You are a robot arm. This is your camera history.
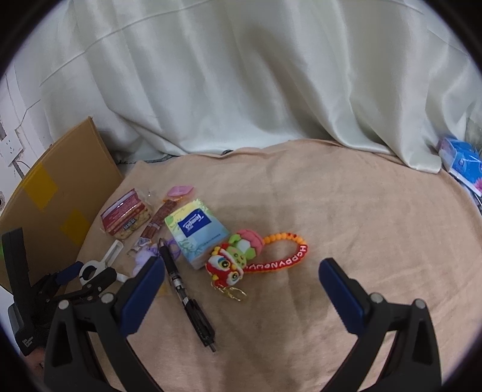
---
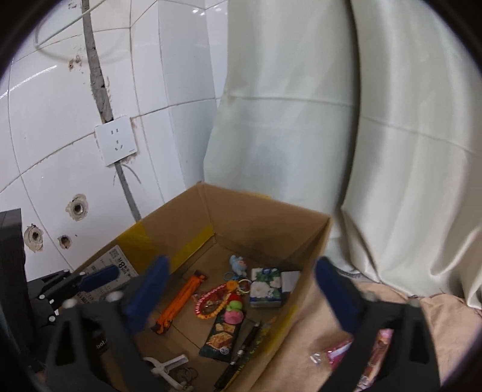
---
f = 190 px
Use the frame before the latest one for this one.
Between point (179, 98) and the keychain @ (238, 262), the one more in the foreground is the keychain @ (238, 262).
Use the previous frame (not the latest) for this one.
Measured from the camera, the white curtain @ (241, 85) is 27 centimetres away.
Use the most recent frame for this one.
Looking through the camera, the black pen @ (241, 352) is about 21 centimetres away.
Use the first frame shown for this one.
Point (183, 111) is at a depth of 29 centimetres.
